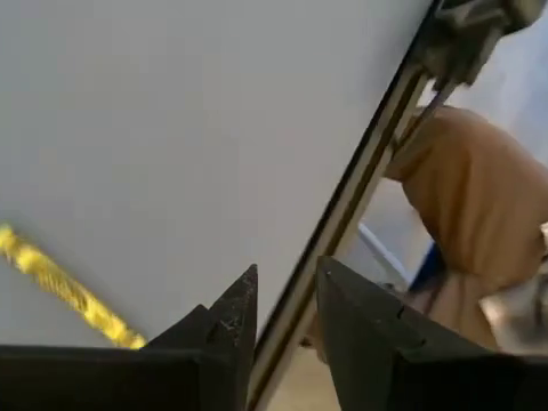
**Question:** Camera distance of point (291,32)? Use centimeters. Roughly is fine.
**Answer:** 20

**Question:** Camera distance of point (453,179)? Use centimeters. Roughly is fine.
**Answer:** 65

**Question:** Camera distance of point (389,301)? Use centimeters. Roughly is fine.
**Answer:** 8

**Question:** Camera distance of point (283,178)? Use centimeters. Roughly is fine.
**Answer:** 20

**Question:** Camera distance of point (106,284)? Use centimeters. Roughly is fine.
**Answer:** 16

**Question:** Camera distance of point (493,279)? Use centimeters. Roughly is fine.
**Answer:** 62

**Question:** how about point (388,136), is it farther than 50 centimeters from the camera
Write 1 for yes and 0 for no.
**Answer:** 0

